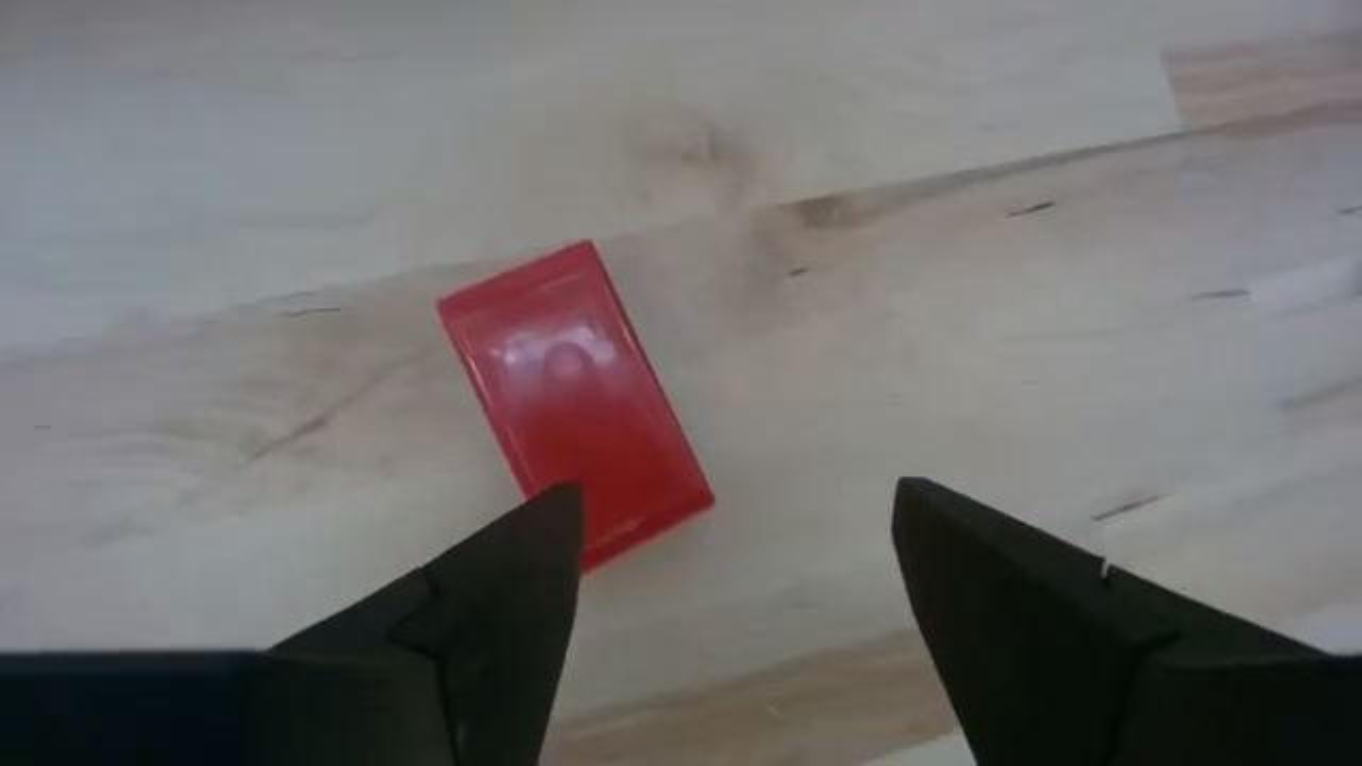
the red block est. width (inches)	1.4
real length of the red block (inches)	2.5
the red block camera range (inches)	5.7
